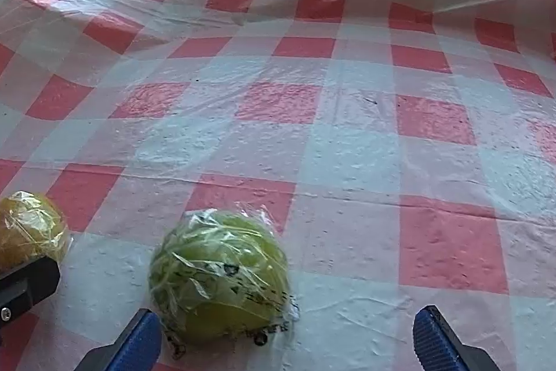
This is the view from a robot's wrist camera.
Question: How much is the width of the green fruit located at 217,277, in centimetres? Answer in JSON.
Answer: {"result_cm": 5.5}

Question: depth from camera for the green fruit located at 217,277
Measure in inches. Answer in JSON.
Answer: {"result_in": 4.8}

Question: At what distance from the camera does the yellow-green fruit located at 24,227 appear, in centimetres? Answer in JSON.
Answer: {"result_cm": 12.9}

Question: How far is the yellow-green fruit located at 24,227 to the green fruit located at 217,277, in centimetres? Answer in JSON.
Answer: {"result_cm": 9.6}

